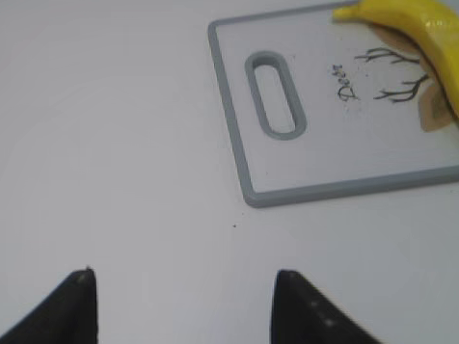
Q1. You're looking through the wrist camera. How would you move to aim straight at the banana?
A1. 21.3 cm right, then 6.4 cm up

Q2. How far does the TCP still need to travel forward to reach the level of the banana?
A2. 36.8 cm

